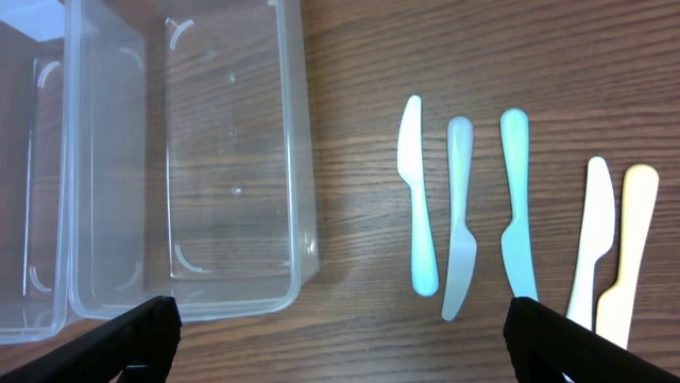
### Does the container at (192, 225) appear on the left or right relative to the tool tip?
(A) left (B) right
(A) left

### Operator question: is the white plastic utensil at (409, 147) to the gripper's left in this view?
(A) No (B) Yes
(A) No

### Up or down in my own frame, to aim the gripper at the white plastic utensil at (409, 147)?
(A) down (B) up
(A) down

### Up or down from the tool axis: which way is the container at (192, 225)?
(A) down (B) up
(A) down

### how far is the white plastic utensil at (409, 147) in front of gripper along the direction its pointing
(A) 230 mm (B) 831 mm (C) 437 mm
(A) 230 mm

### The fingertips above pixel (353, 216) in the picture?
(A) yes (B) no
(B) no

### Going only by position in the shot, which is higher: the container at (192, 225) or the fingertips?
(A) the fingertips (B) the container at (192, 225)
(B) the container at (192, 225)

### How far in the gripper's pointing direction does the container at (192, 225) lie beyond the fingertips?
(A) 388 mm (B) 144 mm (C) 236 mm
(C) 236 mm

